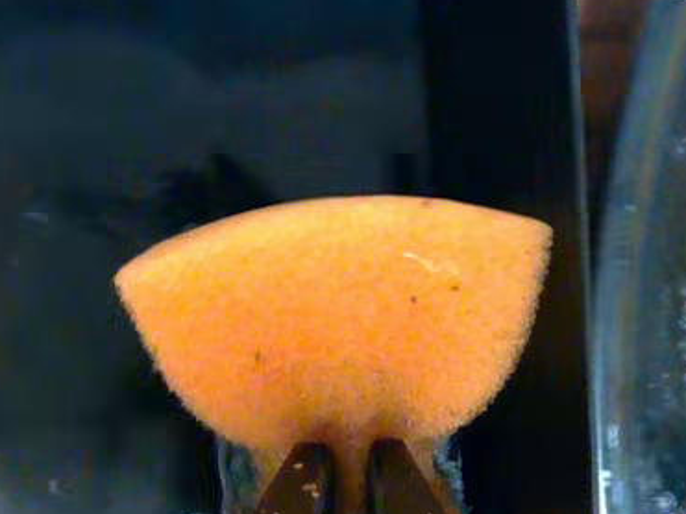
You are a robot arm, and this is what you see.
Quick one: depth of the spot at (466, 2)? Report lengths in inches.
Around 4.5in.
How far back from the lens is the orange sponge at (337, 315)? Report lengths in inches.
Somewhere near 3.5in.
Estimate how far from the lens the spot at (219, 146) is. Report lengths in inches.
About 4.3in.
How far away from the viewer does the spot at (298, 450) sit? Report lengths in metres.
Close to 0.087m.
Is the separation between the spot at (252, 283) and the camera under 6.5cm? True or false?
false
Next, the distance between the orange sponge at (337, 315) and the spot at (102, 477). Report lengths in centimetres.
About 5.9cm apart.
